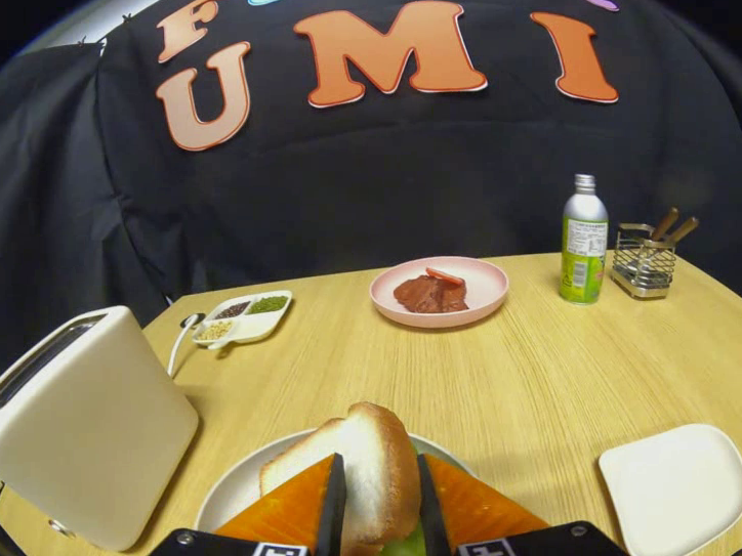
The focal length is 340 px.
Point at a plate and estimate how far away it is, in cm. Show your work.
Position in the image: (484, 275)
Endpoints: (370, 292), (506, 292)
Apparent size = 506 - 370 = 136 px
Physical size ~ 21.1 cm
Depth = focal length * physical size / apparent size = 340 * 21.1 / 136 = 52.8 cm
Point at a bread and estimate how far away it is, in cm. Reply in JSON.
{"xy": [397, 503], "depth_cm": 10.8}
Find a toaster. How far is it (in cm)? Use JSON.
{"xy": [110, 452], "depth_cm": 16.9}
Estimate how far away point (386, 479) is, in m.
0.116
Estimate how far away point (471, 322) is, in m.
0.431
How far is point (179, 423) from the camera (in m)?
0.259
